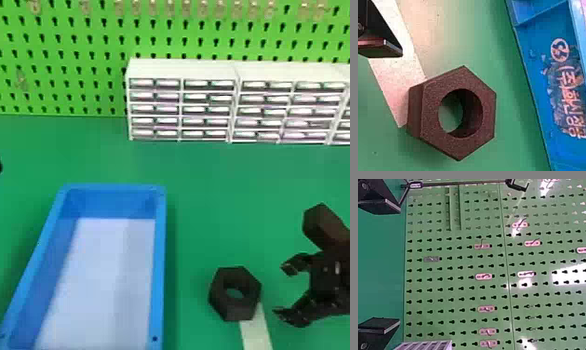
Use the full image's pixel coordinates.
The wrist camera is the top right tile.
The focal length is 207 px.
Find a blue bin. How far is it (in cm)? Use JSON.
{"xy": [539, 94], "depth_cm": 31.7}
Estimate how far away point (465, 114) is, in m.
0.260
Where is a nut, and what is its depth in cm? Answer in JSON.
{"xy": [430, 114], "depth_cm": 19.1}
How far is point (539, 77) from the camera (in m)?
0.314
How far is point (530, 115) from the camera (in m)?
0.326
